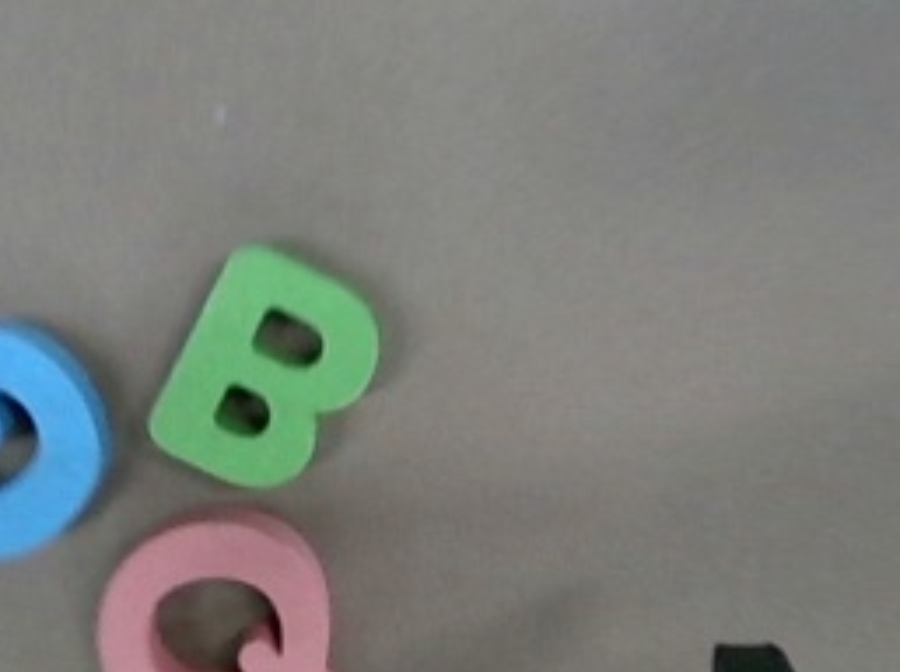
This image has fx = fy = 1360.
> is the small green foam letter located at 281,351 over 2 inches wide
no
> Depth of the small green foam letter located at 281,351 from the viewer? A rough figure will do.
From where the picture was taken, the small green foam letter located at 281,351 is about 7 inches away.
